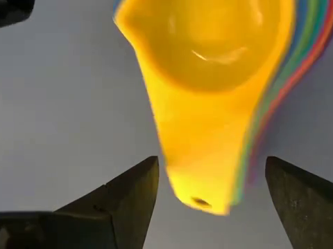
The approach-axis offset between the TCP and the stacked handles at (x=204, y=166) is 10 mm.
